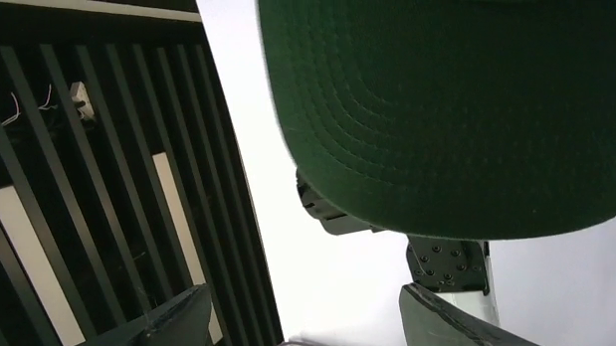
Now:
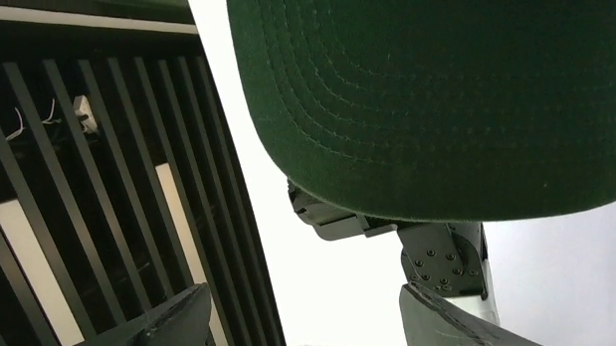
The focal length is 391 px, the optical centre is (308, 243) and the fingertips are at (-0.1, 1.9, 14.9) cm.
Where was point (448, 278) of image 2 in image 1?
[452, 274]
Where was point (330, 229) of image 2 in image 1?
[337, 223]
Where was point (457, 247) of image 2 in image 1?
[462, 243]
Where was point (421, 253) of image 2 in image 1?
[427, 248]
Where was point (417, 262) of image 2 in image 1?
[422, 258]
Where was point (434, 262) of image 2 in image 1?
[439, 258]
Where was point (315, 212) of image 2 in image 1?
[324, 207]
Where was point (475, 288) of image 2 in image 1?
[477, 284]
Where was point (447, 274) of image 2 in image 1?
[451, 270]
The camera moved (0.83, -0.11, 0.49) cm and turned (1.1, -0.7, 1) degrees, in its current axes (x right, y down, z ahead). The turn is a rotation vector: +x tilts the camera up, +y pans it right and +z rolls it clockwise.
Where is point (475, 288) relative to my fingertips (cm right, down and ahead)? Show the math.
In image 1: (477, 284)
Lens distortion: small
Corrected for the turn = (477, 284) rotated by (-1.1, 0.7, -1) degrees = (484, 289)
Parallax in x = 484 - 475 = 9 px, too small to triangulate
Estimated depth ≈ 29.9 cm
Right of the camera = (x - centre x) * depth / focal length = (475 - 308) * 29.9 / 391 = 12.8 cm
Down from the camera = (y - centre y) * depth / focal length = (288 - 243) * 29.9 / 391 = 3.4 cm
From the fingertips = (right, down, depth) - fingertips = (12.8, 3.4, 29.9) - (-0.1, 1.9, 14.9) = (12.9, 1.5, 15.0) cm
Between the fingers? no
